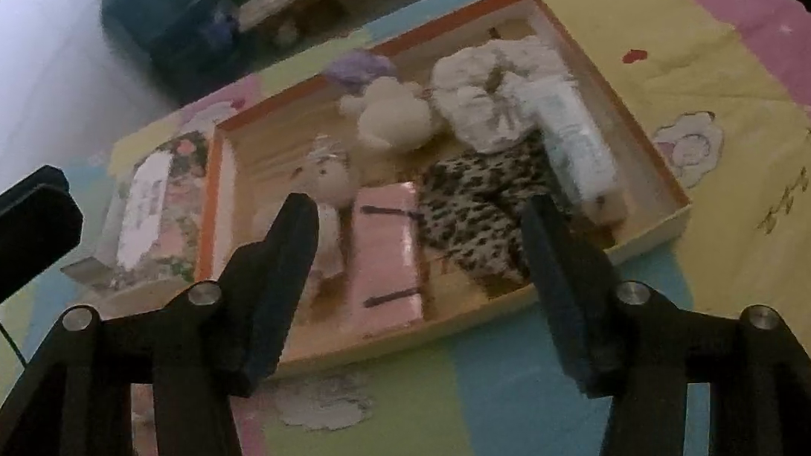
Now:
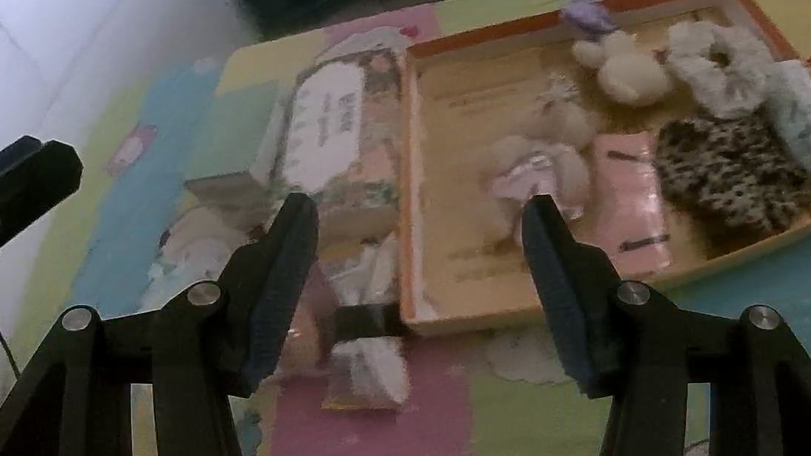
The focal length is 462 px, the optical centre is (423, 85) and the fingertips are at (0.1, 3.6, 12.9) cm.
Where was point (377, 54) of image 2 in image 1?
[185, 139]
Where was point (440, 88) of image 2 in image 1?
[251, 156]
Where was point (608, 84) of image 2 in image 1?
[361, 137]
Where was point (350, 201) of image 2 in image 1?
[150, 275]
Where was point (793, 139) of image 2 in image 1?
[558, 168]
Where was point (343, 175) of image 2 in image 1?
[147, 253]
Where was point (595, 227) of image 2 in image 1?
[351, 283]
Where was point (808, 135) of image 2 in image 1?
[567, 164]
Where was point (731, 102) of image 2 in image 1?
[496, 132]
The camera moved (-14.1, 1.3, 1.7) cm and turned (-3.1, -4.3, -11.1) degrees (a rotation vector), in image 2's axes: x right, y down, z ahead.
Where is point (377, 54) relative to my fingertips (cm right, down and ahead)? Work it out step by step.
Same point in image 1: (185, 139)
Lens distortion: too large to triangulate
Depth: about 34.3 cm
Right of the camera = (x - centre x) * depth / focal length = (377 - 423) * 34.3 / 462 = -3.4 cm
Down from the camera = (y - centre y) * depth / focal length = (54 - 85) * 34.3 / 462 = -2.3 cm
From the fingertips = (right, down, depth) - fingertips = (-3.4, -2.3, 34.3) - (0.1, 3.6, 12.9) = (-3.5, -5.9, 21.4) cm
Would closing now pinch that exact spot? no
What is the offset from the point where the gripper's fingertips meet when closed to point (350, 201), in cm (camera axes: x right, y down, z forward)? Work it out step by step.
Same point in image 1: (150, 275)
Lens distortion: too large to triangulate
Depth: about 25.3 cm
Right of the camera: about -4.1 cm
Down from the camera: about 6.6 cm
From the fingertips = (right, down, depth) - fingertips = (-4.1, 6.6, 25.3) - (0.1, 3.6, 12.9) = (-4.2, 3.0, 12.4) cm
Would closing now pinch that exact spot? no
